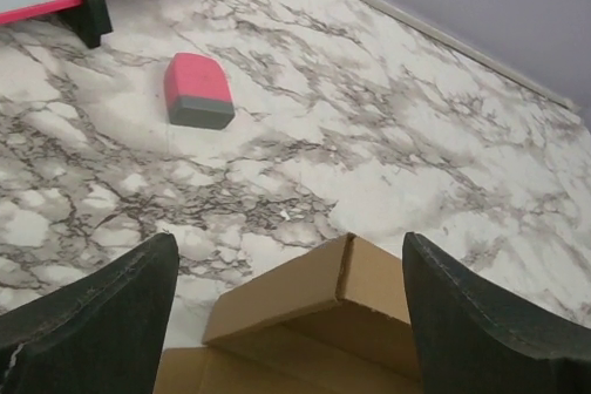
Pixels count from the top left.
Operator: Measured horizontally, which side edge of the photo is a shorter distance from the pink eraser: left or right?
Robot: left
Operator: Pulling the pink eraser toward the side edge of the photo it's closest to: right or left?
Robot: left
